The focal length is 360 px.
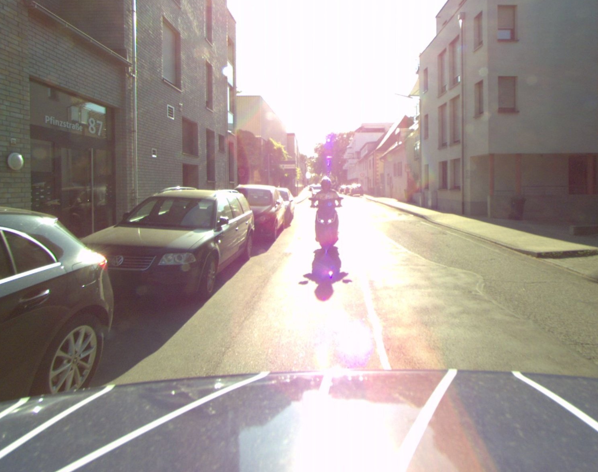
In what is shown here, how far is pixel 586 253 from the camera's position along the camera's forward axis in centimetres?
773

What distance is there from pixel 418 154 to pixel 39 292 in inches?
978

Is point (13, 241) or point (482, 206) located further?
point (482, 206)

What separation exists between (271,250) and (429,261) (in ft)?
13.3

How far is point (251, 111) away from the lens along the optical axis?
29829 mm

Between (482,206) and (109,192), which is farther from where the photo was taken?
(482,206)

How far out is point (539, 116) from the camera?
1350 centimetres

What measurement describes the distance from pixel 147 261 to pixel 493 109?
46.6ft

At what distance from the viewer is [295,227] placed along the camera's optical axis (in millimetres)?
14684

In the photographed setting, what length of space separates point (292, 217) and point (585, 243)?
11527 mm

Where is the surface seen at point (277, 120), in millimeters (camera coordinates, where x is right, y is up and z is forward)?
(-2181, 12281, 37704)

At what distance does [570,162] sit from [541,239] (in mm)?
10897

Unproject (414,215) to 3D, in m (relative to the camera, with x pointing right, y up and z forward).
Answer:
(6.28, 1.13, 19.15)

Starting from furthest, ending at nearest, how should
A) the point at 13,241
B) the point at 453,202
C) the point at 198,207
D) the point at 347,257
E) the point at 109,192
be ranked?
the point at 453,202
the point at 109,192
the point at 347,257
the point at 198,207
the point at 13,241

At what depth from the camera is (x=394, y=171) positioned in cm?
3408

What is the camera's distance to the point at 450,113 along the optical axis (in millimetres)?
17665

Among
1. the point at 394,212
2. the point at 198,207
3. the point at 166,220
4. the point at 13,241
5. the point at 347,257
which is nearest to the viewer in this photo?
the point at 13,241

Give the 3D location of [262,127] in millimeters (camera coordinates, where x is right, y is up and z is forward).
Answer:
(-2990, 9228, 30182)

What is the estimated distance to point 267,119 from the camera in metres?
32.6

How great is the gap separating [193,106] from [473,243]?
10.8 metres

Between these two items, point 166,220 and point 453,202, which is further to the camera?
point 453,202

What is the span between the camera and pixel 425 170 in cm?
2246

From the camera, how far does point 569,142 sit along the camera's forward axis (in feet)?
44.7
